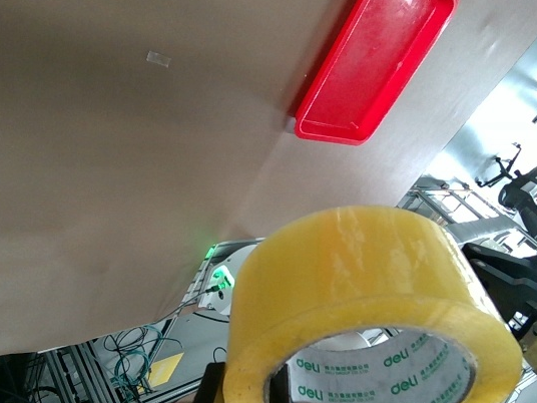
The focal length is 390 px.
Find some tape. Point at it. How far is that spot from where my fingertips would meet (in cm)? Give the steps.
Where the fingertips would meet: pixel (248, 384), depth ≈ 16.4 cm
Tape: pixel (348, 269), depth ≈ 11.8 cm
Forward = object depth - fingertip depth = 11.8 - 16.4 = -4.6 cm
Right of the fingertips ≈ 3.3 cm
Down from the fingertips ≈ -5.3 cm
Distance = √(forward² + right² + down²) = √((-4.6)² + 3.3² + (-5.3)²) = 7.8 cm
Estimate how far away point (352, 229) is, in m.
0.13
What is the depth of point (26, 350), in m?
0.76
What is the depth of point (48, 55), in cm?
41.9
